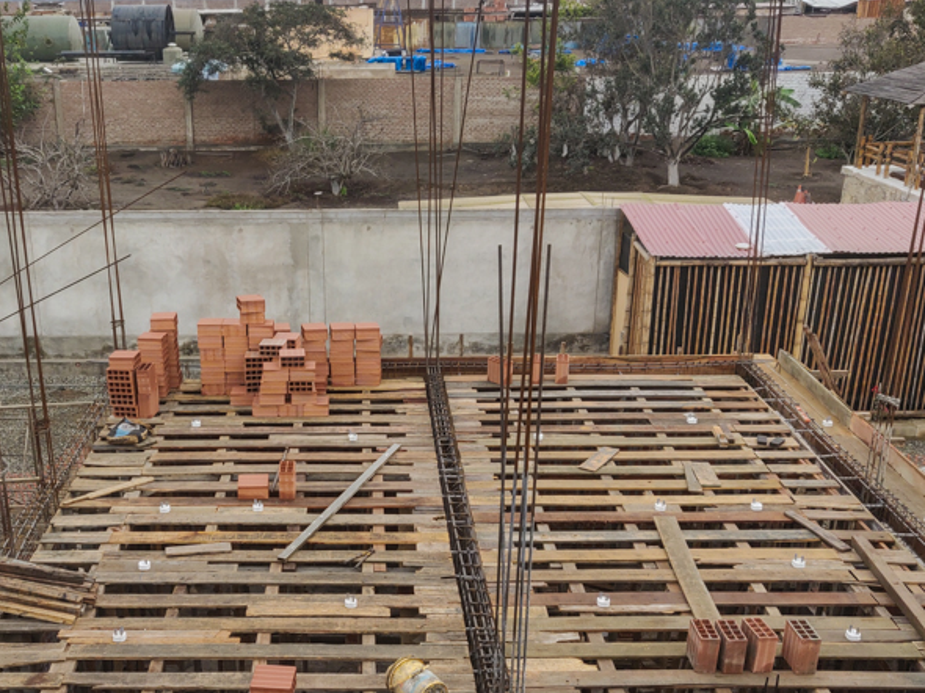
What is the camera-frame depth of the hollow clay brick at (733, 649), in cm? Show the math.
Edges: (729, 618), (734, 673)
True size across the line of sight ≈ 37.9 cm
Size in the image = √((734 - 729)² + (673 - 618)²) = 55 px
Focal length ≈ 1080 px
Distance from the camera = focal length · true size / size in the image = 1080 · 37.9 / 55 = 744.2 cm
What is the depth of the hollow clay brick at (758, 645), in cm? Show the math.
Edges: (758, 616), (763, 673)
True size across the line of sight ≈ 39.0 cm
Size in the image = √((763 - 758)² + (673 - 616)²) = 57 px
Distance from the camera = focal length · true size / size in the image = 1080 · 39.0 / 57 = 738.9 cm
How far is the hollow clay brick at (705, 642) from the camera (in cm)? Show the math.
Edges: (705, 618), (701, 672)
True size across the line of sight ≈ 37.3 cm
Size in the image = √((705 - 701)² + (672 - 618)²) = 54 px
Distance from the camera = focal length · true size / size in the image = 1080 · 37.3 / 54 = 746.0 cm
